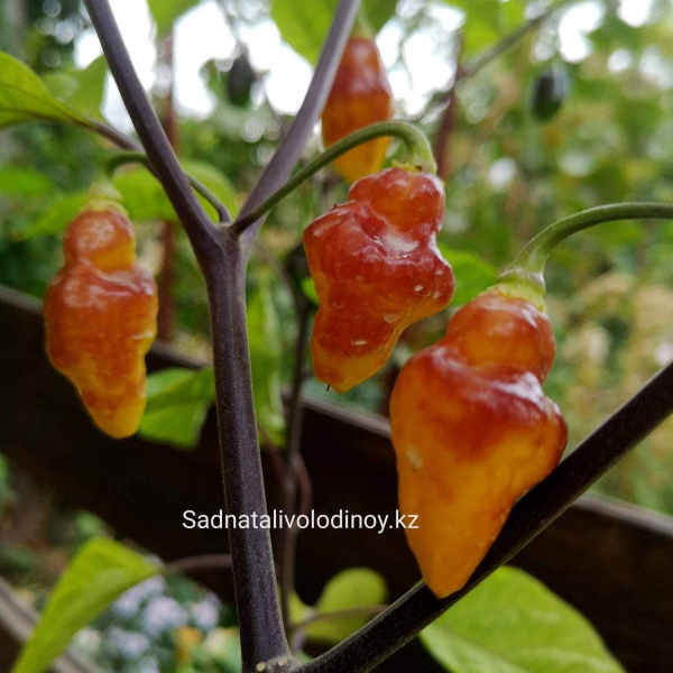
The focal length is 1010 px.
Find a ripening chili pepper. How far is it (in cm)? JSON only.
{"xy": [473, 431], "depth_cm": 14.0}
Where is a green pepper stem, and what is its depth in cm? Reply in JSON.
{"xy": [344, 146], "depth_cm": 16.0}
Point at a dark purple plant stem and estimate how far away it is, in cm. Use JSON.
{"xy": [242, 462], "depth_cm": 16.2}
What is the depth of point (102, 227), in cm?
18.1
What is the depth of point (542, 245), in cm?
15.0
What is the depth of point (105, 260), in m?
0.18
